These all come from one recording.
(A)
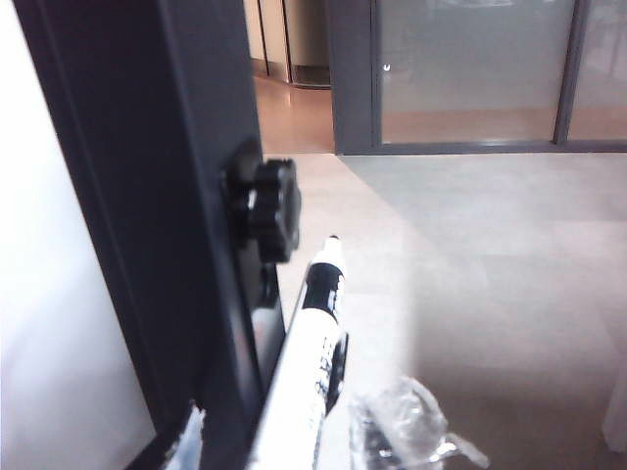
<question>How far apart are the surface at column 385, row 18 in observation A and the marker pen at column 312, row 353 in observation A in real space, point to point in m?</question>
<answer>Around 2.261 m.</answer>
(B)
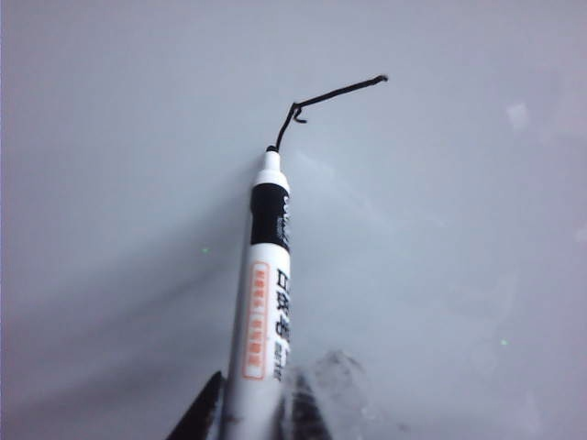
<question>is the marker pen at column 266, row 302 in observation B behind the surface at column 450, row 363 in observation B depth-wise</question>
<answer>nope</answer>
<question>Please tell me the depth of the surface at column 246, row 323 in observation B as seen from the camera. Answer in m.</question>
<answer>Its depth is about 0.090 m.</answer>
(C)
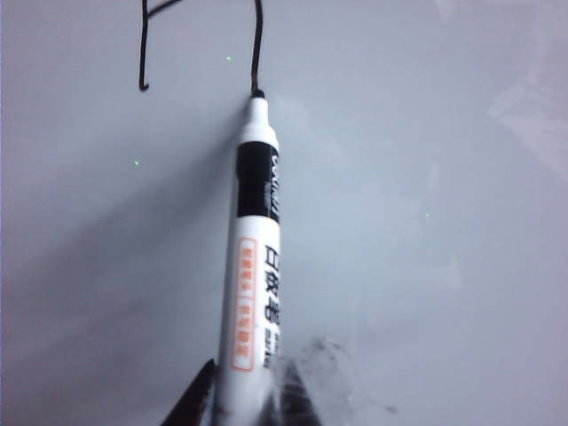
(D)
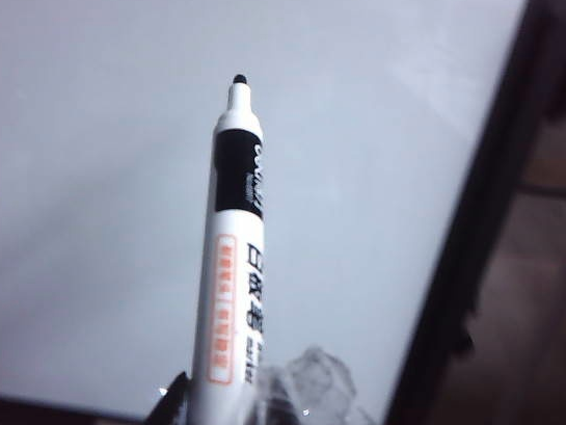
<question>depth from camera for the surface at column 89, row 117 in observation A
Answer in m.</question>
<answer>0.075 m, roughly.</answer>
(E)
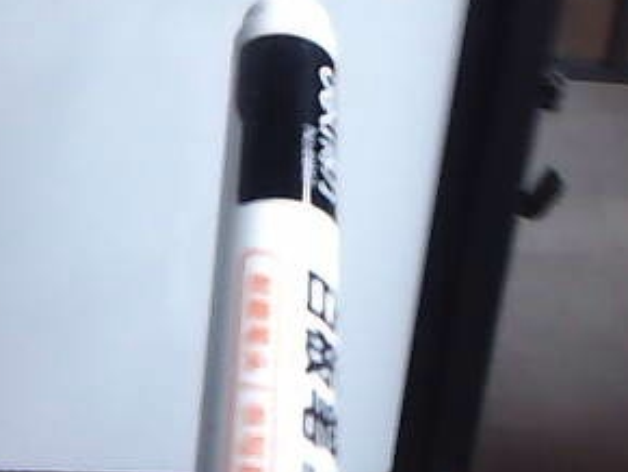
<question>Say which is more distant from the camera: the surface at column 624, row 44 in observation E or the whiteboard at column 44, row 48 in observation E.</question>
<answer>the surface at column 624, row 44 in observation E</answer>
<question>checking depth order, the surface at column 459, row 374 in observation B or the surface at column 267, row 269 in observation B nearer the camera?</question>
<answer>the surface at column 267, row 269 in observation B</answer>
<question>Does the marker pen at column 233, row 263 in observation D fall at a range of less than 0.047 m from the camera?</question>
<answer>nope</answer>
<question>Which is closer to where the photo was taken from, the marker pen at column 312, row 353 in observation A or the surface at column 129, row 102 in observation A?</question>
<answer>The closer one is the surface at column 129, row 102 in observation A.</answer>
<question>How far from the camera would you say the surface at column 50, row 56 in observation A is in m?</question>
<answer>The depth is 0.072 m.</answer>
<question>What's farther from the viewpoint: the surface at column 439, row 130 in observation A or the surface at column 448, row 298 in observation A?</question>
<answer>I'd go with the surface at column 439, row 130 in observation A.</answer>
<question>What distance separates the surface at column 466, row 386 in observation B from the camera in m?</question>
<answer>Looks like 0.161 m.</answer>
